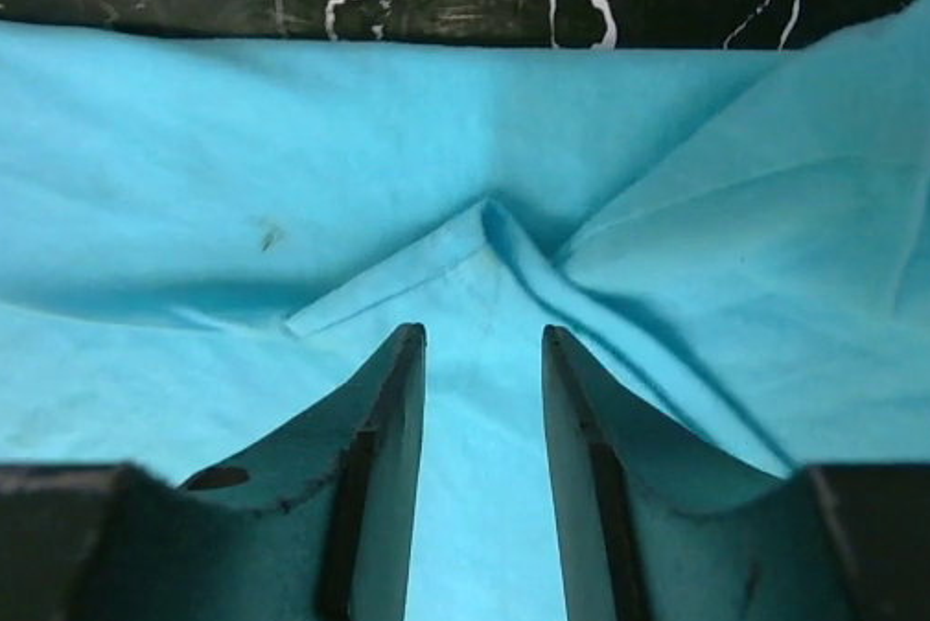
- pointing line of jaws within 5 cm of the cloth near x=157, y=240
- no
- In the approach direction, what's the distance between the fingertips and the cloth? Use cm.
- about 7.8 cm
